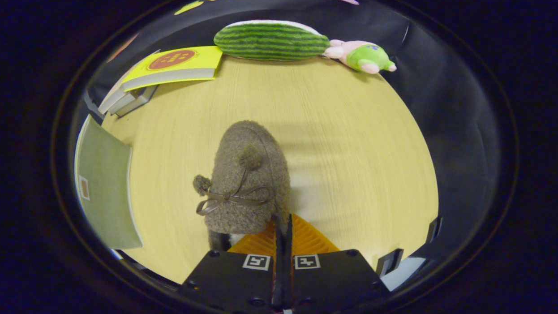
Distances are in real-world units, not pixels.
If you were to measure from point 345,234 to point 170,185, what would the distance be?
273 mm

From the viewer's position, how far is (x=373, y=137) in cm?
21.7

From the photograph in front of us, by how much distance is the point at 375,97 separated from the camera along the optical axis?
259mm

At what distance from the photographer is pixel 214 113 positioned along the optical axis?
0.230 meters

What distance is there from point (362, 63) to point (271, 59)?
0.223 meters

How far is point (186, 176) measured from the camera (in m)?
0.189

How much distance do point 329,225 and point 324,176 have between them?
7.7 centimetres

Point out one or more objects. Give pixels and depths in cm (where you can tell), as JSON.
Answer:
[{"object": "grey-green storage box", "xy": [105, 187]}, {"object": "green striped plush", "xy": [271, 39]}, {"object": "pink-and-green plush toy", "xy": [362, 56]}, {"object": "fuzzy brown shoe", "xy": [248, 182]}, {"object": "yellow book", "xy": [177, 64]}, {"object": "wooden table", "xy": [351, 142], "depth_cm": 21.1}]

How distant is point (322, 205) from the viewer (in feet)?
0.577

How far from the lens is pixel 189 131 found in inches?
8.52

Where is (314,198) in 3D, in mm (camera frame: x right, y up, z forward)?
(45, -61, 180)

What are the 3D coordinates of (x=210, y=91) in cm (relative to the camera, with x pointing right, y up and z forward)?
(-14.1, 15.5, 25.1)

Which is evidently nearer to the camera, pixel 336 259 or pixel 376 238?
pixel 336 259

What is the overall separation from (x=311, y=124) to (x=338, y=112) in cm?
6.4

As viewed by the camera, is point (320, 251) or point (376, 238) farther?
point (376, 238)

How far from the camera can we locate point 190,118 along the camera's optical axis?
0.742 feet

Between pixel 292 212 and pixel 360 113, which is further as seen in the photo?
pixel 360 113

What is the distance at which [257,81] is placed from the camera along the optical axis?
0.850 feet
